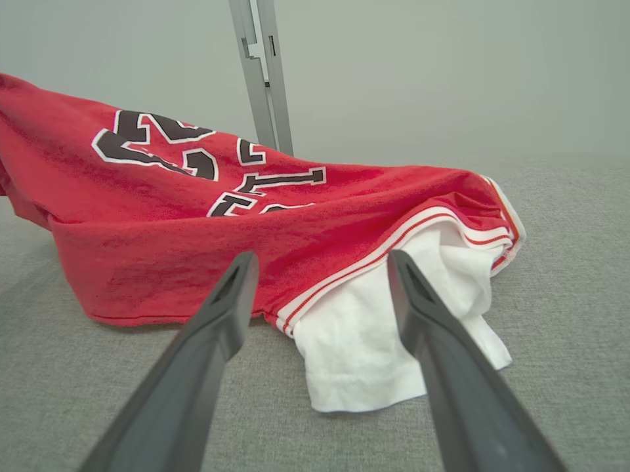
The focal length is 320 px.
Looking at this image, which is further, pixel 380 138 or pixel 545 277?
pixel 380 138

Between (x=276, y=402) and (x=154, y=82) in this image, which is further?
(x=154, y=82)

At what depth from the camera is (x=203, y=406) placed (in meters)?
0.067

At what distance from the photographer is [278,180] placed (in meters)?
0.234

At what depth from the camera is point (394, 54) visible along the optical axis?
2.004 ft

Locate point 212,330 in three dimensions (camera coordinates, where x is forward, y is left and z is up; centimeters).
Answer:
(7.7, 2.5, -2.3)

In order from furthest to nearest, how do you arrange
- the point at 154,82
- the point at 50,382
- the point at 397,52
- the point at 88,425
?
the point at 154,82
the point at 397,52
the point at 50,382
the point at 88,425

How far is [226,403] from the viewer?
176 millimetres

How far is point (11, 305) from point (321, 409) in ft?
0.872

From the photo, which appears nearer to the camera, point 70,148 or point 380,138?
point 70,148

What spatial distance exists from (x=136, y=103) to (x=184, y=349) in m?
0.802

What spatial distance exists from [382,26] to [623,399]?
634 mm

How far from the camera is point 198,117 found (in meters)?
0.714

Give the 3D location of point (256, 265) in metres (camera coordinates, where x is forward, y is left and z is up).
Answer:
(0.106, 0.019, -0.010)

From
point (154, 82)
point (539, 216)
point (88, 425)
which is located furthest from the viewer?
point (154, 82)

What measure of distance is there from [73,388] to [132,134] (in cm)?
17.3

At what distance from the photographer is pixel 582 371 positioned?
175mm

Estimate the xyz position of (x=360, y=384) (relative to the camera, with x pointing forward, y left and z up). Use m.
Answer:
(0.162, -0.023, -0.074)

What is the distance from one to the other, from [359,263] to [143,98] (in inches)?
28.67

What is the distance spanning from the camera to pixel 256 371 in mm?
188

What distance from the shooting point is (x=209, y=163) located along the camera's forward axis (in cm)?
23.4

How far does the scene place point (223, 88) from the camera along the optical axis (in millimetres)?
677

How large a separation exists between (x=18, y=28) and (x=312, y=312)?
2.961 ft
